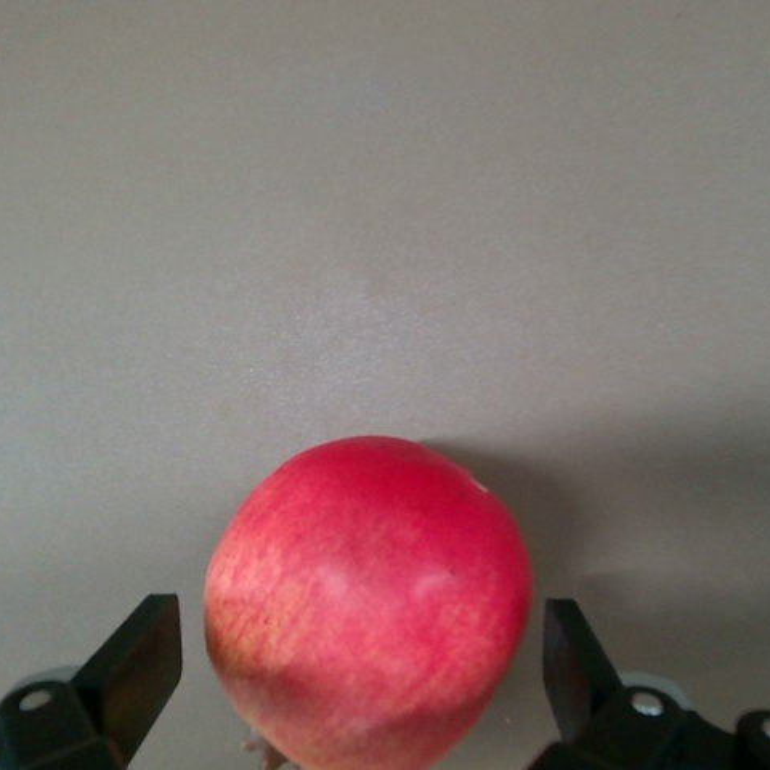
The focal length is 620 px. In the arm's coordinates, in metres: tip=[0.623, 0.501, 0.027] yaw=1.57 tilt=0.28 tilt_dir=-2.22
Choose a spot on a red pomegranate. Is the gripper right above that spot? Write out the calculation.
Red pomegranate: at (368, 595)
Going straight down, the gripper lands at: (367, 613)
Error right in the image ≈ 0.013 m
Error up in the image ≈ 0.016 m
Image right, in the arm's axes = (cos(yaw), sin(yaw)) = (cos(1.57), sin(1.57)) = (0.001, 1.000)
Image up, in the arm's axes = (-sin(yaw), cos(yaw)) = (-1.000, 0.001)
Move = error right × image right + error up × image up = 0.013 × (0.001, 1.000) + 0.016 × (-1.000, 0.001) = (-0.016, 0.013) m
Target = tip + move = (0.623, 0.501) + (-0.016, 0.013) = (0.607, 0.514) m
Distance to move = √((-0.016)² + 0.013²) = 0.021 m
Lined up (within 0.02 m)? 0.021 ≥ 0.02, so no
